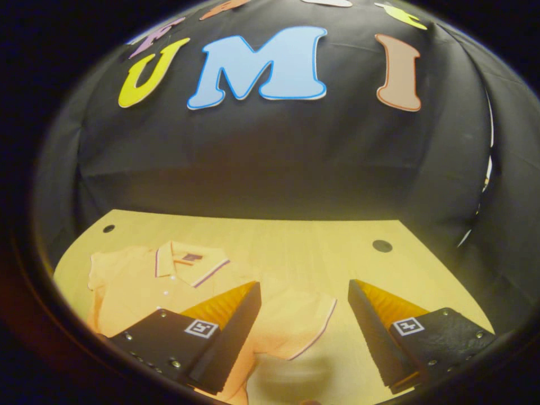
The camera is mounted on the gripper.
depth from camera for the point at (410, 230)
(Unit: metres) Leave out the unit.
0.445
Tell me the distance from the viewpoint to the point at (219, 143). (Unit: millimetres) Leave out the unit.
416
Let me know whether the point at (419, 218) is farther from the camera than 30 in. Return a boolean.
False
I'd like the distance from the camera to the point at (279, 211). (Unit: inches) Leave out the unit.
19.7
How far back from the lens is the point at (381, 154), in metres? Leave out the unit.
0.381
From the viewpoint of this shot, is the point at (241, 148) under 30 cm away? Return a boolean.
False
